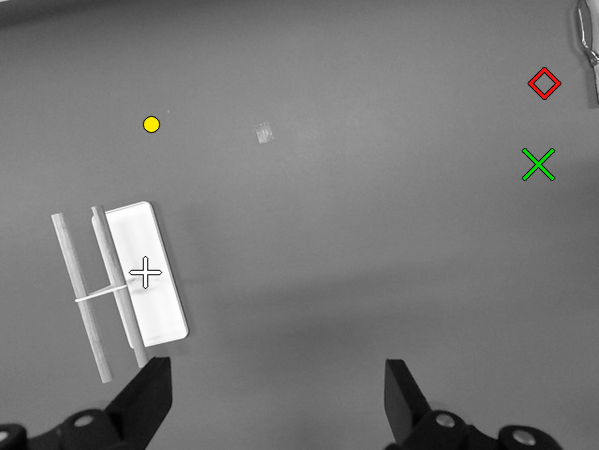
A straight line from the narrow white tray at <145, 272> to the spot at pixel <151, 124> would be 247 mm long.
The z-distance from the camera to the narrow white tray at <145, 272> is 614 mm.
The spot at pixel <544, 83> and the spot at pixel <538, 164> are 121 mm apart.
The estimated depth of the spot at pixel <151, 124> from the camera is 595 mm.
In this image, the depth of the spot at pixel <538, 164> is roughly 558 mm.
